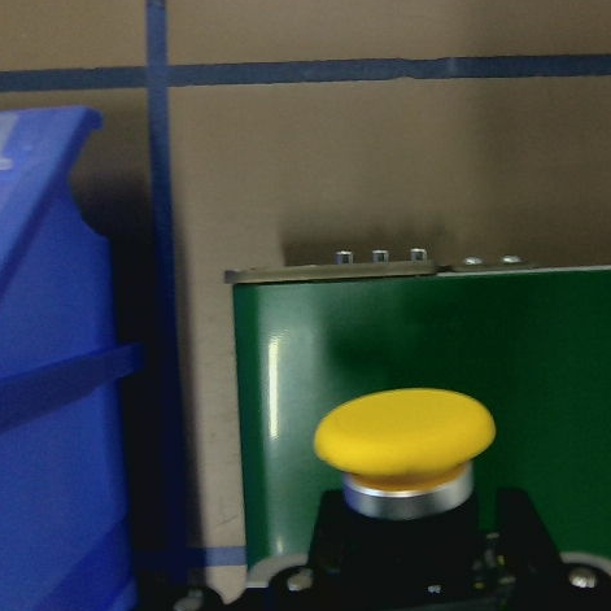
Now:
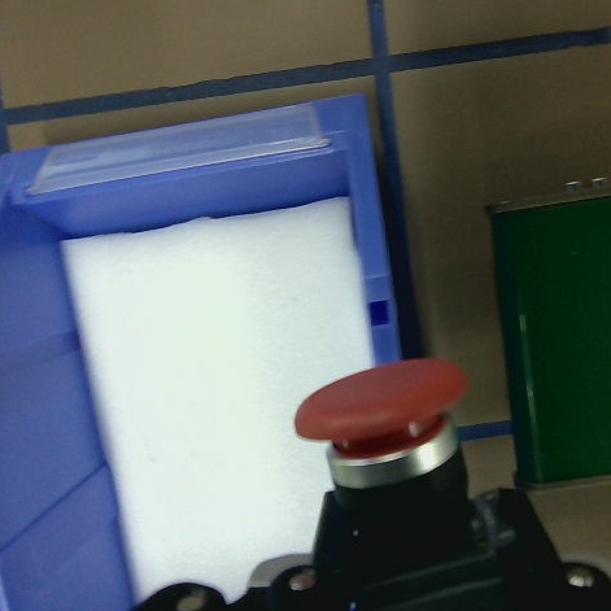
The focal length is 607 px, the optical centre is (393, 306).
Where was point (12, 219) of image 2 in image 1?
out of view
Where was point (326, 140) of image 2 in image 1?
[7, 162]
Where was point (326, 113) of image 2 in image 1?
[26, 127]
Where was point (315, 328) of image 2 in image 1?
hidden
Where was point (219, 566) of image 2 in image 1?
out of view
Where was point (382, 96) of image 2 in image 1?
[156, 115]
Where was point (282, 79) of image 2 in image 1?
[31, 81]
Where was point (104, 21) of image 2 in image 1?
out of view
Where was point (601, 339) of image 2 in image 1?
hidden
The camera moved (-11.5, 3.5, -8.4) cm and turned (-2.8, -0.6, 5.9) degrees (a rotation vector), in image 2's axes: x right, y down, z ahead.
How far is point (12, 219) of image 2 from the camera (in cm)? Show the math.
Match in image 1: out of view, so can't triangulate
Depth by eye ~ 31.6 cm
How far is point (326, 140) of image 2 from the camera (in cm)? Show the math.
Match in image 1: (7, 162)
Lens distortion: small
Without the rotation = (7, 162) rotated by (2.8, 0.6, -5.9) degrees = (-3, 172)
Shift in x = -3 - 326 = -329 px
Pixels from centre = -3 - 393 = -396 px
Depth = (focal length * move right - pixels from centre * move ahead) / shift = (607 * (-11.5) - (-396) * (-8.4)) / (-329) = (-6980.5 - 3326.4) / (-329) = -10306.9 / (-329) = 31.3 cm
